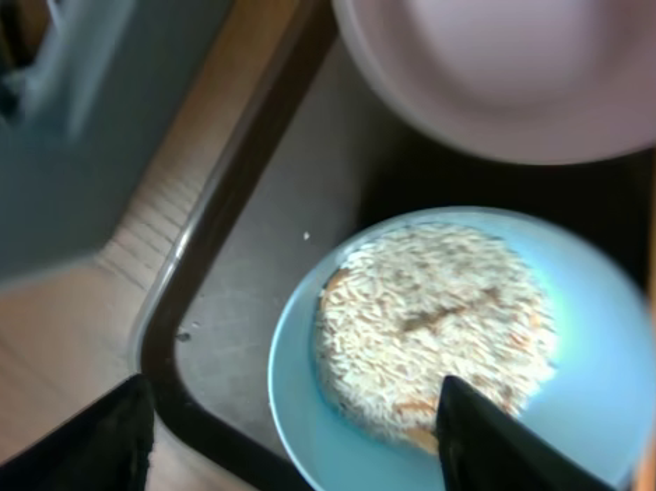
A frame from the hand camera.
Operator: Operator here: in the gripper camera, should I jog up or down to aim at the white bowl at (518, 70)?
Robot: up
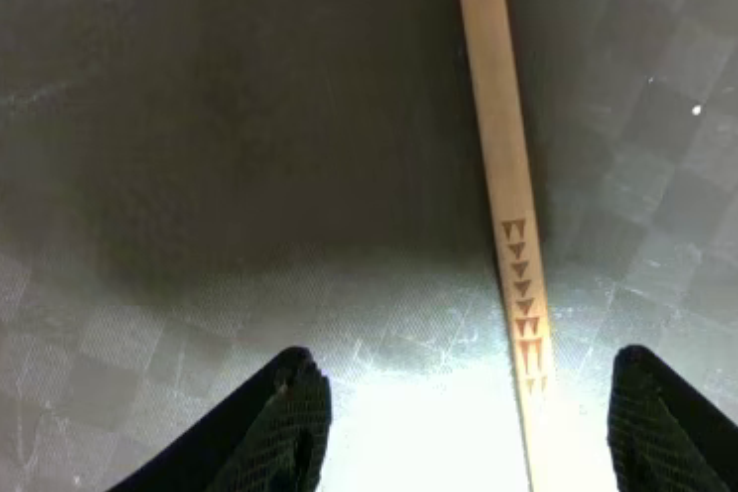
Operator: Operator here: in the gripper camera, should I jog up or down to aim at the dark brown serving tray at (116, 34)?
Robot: up
